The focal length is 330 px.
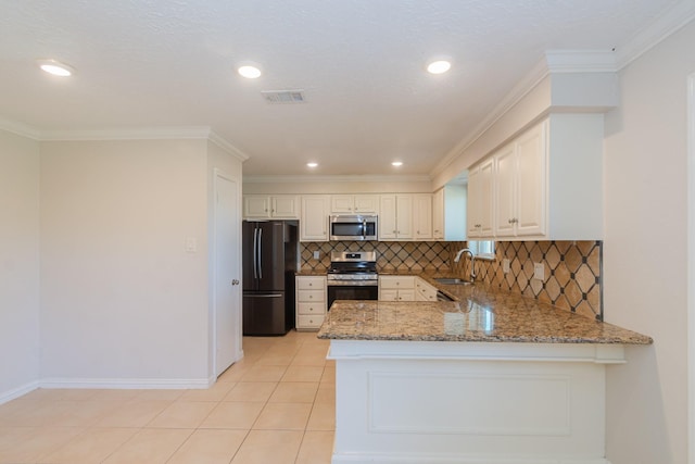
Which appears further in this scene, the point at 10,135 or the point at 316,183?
the point at 316,183

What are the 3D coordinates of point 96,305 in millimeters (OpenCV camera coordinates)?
(-2223, 653, 2912)

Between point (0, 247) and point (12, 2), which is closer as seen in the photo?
point (12, 2)

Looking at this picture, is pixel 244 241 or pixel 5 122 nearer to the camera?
pixel 5 122

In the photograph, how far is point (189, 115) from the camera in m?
2.54

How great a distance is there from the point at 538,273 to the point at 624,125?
1.19 meters

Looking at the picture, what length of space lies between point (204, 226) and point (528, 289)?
9.11 feet

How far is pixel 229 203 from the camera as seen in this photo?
3.40 metres

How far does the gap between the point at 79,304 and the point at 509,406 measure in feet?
11.4

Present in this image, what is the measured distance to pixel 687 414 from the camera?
1.35 metres

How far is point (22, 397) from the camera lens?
275cm

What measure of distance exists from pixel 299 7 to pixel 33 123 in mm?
2719

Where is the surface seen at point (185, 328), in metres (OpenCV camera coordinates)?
(-1.43, 0.85, 2.90)

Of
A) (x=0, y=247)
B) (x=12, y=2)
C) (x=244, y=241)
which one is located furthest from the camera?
(x=244, y=241)

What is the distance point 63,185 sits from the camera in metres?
2.93

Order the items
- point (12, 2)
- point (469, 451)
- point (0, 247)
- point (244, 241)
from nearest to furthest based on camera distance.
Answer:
point (12, 2)
point (469, 451)
point (0, 247)
point (244, 241)

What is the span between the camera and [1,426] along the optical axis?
232 centimetres

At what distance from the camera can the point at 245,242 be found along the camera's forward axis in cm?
445

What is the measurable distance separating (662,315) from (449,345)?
0.94m

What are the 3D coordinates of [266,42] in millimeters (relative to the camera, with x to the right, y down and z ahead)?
(-388, -907, 1581)

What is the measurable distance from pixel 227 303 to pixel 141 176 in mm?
1414

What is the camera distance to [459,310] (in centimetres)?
224

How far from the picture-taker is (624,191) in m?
1.68
